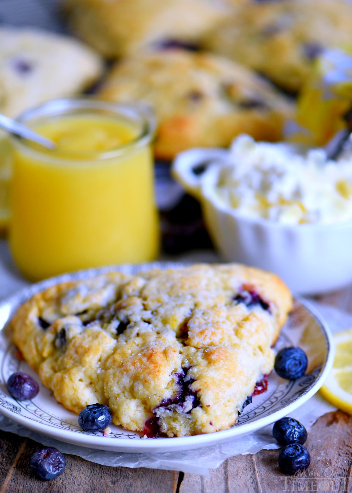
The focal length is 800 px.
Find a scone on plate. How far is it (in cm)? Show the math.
Position in the image: (157, 344)
Opposite edges: (19, 348), (276, 339)
Span in pixels = sqrt((276 - 19)^2 + (348 - 339)^2) = 257 px
Actual span: about 10.2 cm
Depth = focal length * actual span / span in pixels = 800 * 10.2 / 257 = 31.8 cm
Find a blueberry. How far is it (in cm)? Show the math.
Position in the image: (47, 463)
Opposite edges: (29, 464), (65, 462)
Span in pixels = sqrt((65 - 29)^2 + (464 - 462)^2) = 36 px
Actual span: about 1.3 cm
Depth = focal length * actual span / span in pixels = 800 * 1.3 / 36 = 28.9 cm
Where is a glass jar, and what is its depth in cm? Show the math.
Position in the image: (83, 188)
Opposite edges: (63, 271), (104, 102)
Span in pixels = sqrt((104 - 63)^2 + (271 - 102)^2) = 174 px
Actual span: about 8.9 cm
Depth = focal length * actual span / span in pixels = 800 * 8.9 / 174 = 40.9 cm
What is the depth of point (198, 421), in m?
0.289
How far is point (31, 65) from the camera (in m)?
0.523
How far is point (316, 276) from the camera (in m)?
0.404
